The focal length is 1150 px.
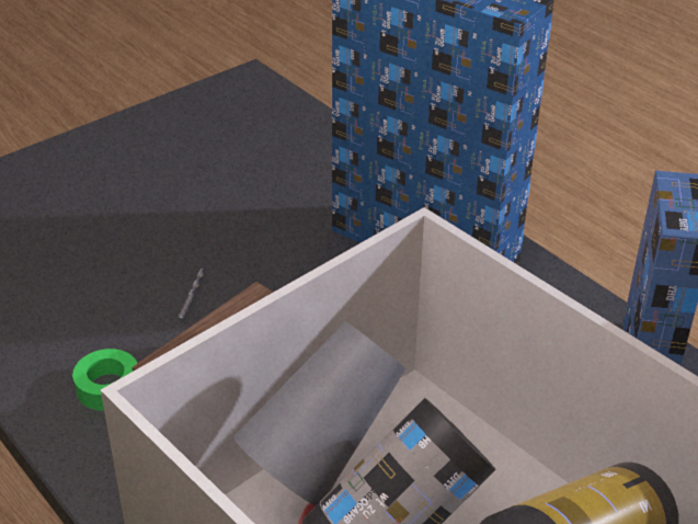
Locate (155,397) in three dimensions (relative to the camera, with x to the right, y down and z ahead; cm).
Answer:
(-13.2, 9.2, 77.7)

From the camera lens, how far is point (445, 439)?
72.8 centimetres

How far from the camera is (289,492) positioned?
0.895 meters

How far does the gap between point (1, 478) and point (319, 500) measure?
4.145 ft

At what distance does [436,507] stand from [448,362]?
23.9 centimetres

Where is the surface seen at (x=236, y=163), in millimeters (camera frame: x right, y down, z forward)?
(-123, -107, 1251)

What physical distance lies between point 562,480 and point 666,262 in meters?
0.188

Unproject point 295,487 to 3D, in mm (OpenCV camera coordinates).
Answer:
(-36, 150, 766)

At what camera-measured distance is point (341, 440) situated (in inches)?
30.58

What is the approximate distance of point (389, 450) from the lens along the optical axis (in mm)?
741

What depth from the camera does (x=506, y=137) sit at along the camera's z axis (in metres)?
0.964

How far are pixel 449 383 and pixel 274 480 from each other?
0.567 ft

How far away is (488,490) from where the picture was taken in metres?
0.899

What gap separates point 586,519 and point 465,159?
39.7 centimetres

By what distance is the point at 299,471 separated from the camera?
0.766 metres

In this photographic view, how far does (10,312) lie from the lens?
3.473 feet

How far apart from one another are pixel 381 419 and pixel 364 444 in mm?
32

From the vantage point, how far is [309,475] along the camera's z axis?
0.769 metres
